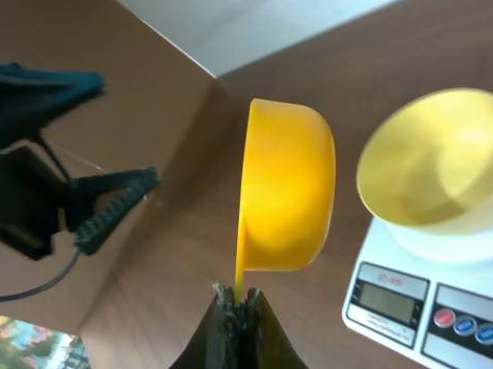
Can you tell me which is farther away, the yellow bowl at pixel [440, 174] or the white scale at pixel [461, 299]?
The farther one is the yellow bowl.
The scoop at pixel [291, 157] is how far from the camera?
The depth is 10.0 centimetres.
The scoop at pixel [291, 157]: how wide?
About 2.9 centimetres across.
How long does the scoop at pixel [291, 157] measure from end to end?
It's 5.5 centimetres long.
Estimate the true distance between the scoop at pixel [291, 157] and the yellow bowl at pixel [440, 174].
I'd say 24.5 centimetres.
